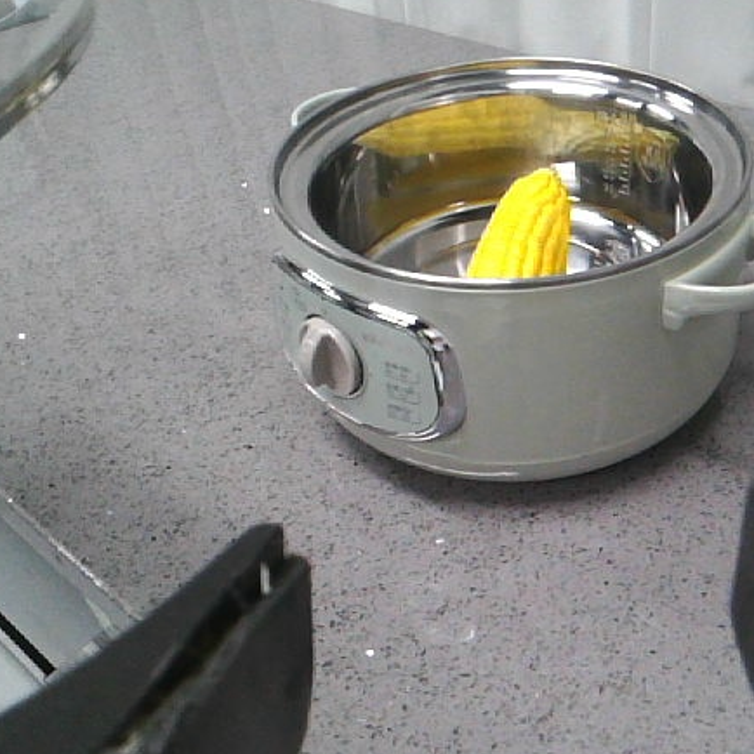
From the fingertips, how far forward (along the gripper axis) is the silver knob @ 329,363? Around 0.259 m
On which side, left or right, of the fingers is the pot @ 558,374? Right
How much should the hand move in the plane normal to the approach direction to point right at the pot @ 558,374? 0.020 m to the right, 0.070 m down
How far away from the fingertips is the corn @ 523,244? Around 0.331 m
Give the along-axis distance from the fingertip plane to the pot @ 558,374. Around 0.242 m
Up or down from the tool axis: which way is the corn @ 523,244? Down
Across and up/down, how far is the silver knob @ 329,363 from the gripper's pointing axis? 0.082 m to the left, 0.072 m down
